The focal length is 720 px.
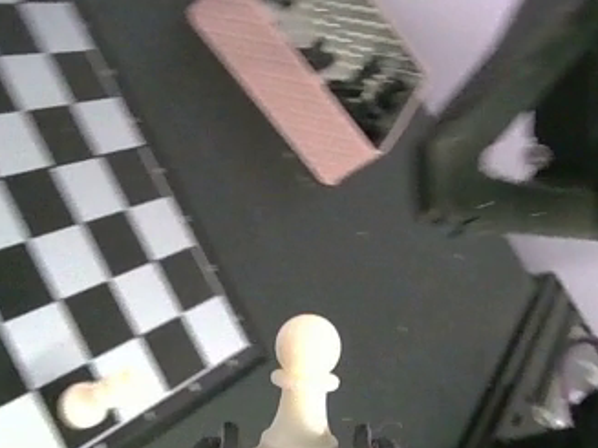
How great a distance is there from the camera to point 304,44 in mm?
606

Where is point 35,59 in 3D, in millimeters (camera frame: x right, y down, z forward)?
(-140, -87, 379)

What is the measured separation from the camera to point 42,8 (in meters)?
0.40

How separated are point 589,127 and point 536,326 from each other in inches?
22.83

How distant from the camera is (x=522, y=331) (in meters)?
0.68

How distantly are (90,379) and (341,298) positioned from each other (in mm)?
223

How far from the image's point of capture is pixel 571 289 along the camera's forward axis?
2.604 ft

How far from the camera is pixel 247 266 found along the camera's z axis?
1.489ft

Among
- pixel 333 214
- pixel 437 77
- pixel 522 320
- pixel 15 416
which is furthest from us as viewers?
pixel 437 77

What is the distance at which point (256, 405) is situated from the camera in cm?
40.8

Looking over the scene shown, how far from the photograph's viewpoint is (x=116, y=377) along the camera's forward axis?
331 millimetres

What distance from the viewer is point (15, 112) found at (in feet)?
1.17

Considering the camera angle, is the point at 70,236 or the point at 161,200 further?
the point at 161,200

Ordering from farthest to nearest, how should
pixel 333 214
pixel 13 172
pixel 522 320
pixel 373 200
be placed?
pixel 522 320 → pixel 373 200 → pixel 333 214 → pixel 13 172

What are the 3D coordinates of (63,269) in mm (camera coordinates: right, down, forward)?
(-111, 22, 337)

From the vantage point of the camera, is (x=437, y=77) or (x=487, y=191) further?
(x=437, y=77)

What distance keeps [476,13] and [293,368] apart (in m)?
0.71

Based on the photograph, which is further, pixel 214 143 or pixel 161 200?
pixel 214 143

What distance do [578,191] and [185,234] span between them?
27.8cm

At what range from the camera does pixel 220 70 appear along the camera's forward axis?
1.705 feet

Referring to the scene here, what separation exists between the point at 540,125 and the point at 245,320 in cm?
26.8

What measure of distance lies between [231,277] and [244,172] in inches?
3.33

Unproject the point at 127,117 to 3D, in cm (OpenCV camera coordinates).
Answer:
(-9.8, -6.1, 41.0)
